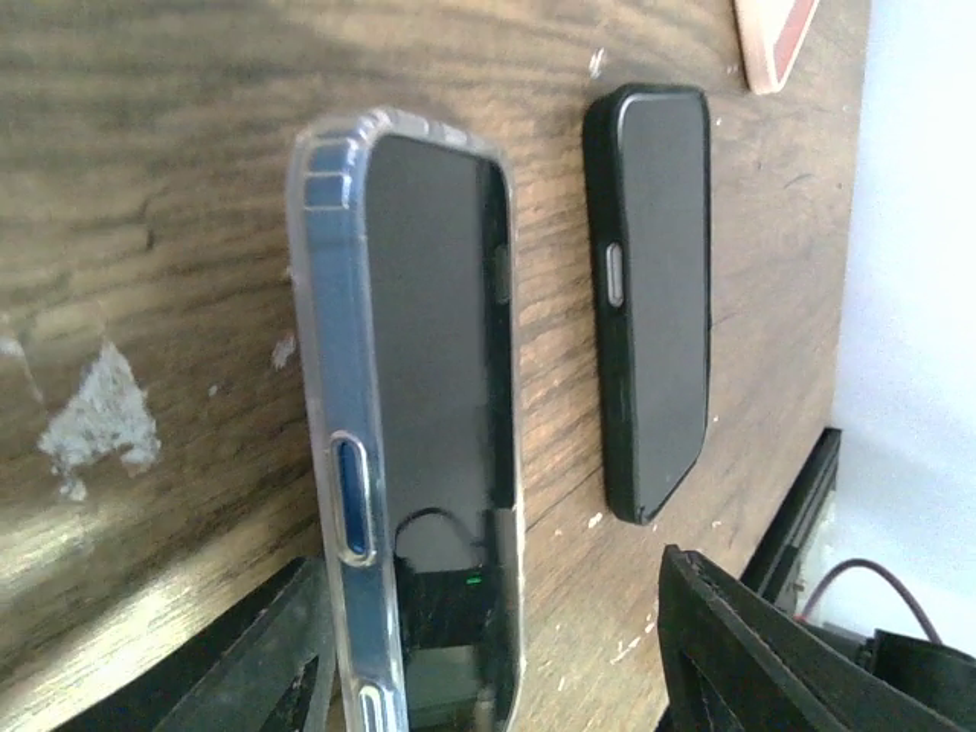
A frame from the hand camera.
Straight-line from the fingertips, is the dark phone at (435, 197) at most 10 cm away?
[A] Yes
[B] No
[A]
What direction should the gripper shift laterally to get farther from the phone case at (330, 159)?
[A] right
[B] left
[A]
